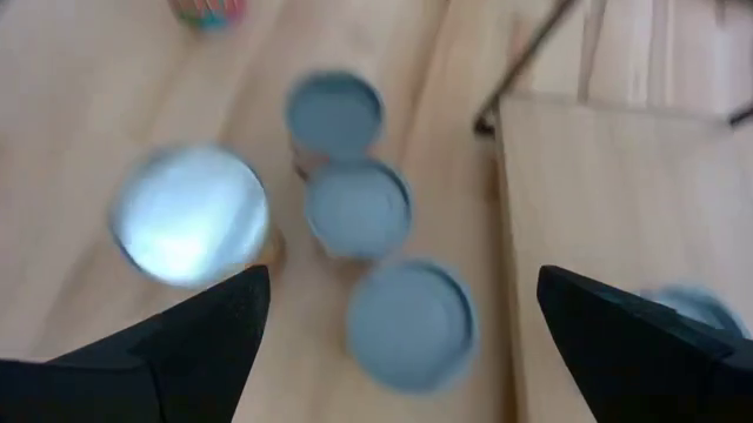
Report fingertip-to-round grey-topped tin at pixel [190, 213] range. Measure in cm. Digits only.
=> 11.3
